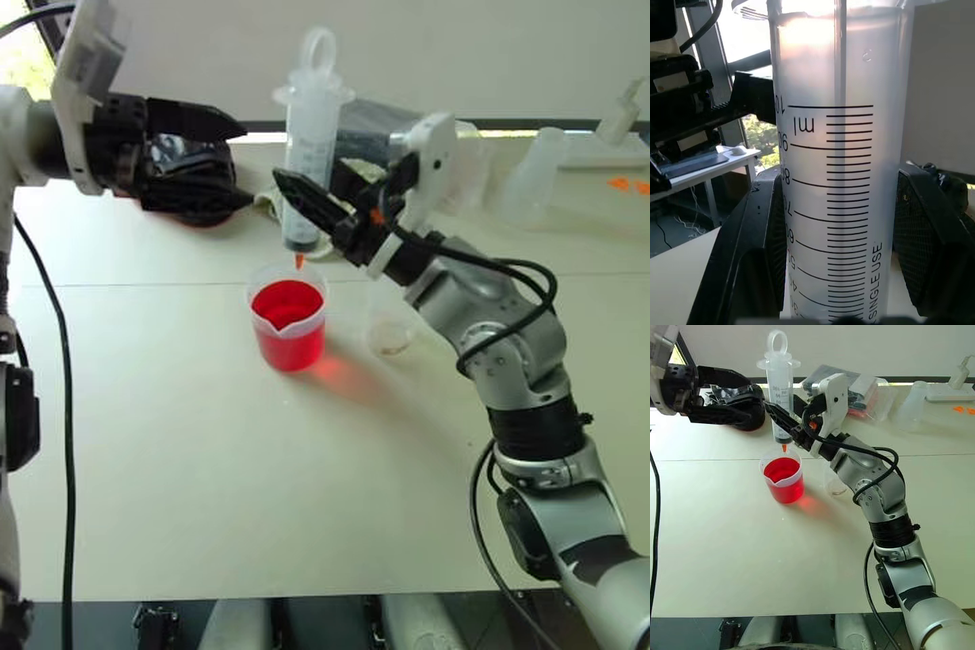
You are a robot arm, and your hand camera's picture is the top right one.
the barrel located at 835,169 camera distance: 6.8 centimeters
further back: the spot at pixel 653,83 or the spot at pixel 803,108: the spot at pixel 653,83
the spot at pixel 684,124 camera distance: 15.4 centimeters
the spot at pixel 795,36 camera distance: 6.3 centimeters
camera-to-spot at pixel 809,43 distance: 6.1 centimeters
